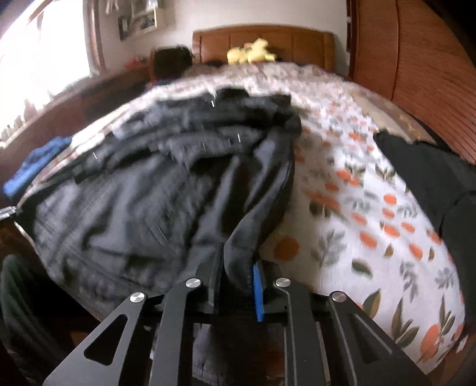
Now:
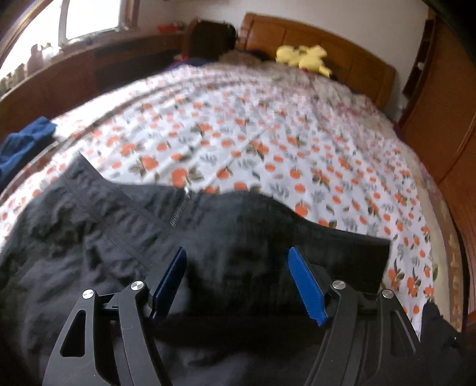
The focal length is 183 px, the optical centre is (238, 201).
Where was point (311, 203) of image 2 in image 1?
hidden
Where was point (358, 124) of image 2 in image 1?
[301, 82]
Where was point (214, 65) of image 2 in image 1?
[179, 80]
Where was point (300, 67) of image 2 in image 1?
[249, 61]
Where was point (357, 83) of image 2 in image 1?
[302, 57]
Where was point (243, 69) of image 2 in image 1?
[202, 77]
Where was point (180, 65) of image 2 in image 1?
[152, 88]
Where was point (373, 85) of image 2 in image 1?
[317, 53]
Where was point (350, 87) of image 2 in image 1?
[296, 62]
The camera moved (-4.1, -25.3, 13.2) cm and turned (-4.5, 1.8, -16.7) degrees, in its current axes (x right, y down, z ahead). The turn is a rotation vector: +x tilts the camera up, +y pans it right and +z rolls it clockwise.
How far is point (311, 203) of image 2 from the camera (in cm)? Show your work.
Same point in image 1: hidden, so can't triangulate
Estimated depth ~ 28.9 cm
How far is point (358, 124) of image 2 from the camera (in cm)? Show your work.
Same point in image 1: (301, 82)
Lens distortion: too large to triangulate
Estimated depth ~ 65.6 cm
